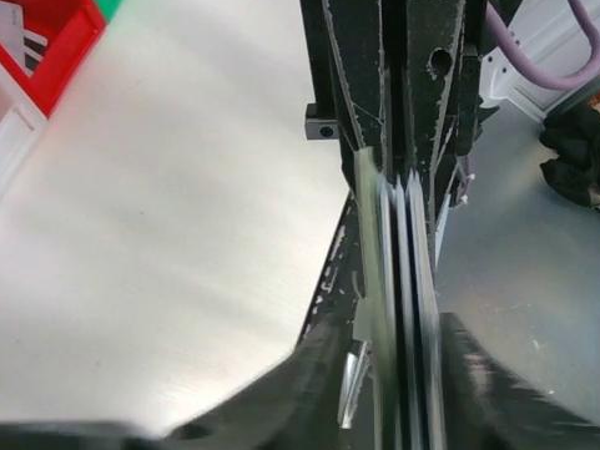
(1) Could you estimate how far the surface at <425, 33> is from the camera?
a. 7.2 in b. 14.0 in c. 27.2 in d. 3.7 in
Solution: a
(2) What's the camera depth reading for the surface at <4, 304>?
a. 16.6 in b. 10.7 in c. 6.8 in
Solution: a
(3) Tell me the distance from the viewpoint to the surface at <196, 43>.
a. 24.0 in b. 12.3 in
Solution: a
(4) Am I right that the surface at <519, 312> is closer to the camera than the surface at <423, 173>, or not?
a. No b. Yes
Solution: a
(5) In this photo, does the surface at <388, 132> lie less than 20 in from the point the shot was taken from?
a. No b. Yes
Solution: b
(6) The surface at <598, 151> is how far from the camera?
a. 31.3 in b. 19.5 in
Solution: a
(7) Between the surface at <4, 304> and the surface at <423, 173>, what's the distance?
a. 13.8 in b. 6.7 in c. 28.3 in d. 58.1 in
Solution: a
